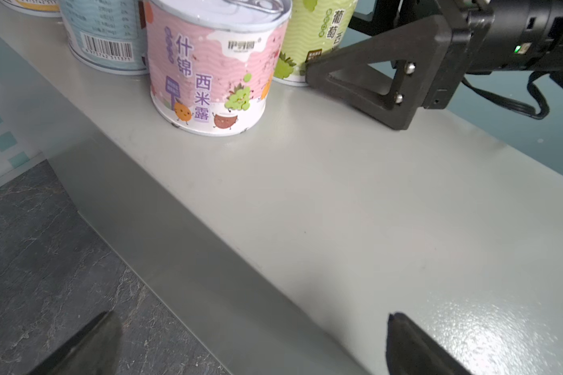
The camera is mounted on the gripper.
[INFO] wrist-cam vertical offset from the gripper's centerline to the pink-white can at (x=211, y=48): Up: 8.2 cm
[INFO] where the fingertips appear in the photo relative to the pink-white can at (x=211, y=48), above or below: Below
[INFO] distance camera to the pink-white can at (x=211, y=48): 11.9 cm
